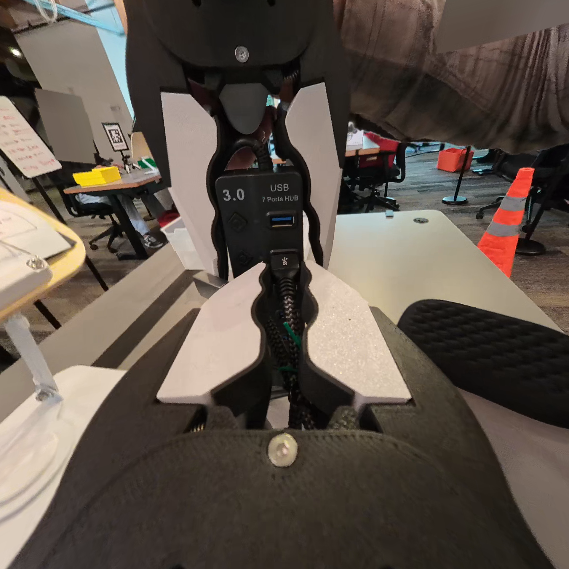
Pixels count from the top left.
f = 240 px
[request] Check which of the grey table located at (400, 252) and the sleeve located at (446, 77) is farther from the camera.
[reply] grey table
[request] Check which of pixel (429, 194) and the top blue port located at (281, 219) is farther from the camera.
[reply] pixel (429, 194)
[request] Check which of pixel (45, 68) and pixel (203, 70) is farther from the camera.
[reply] pixel (45, 68)
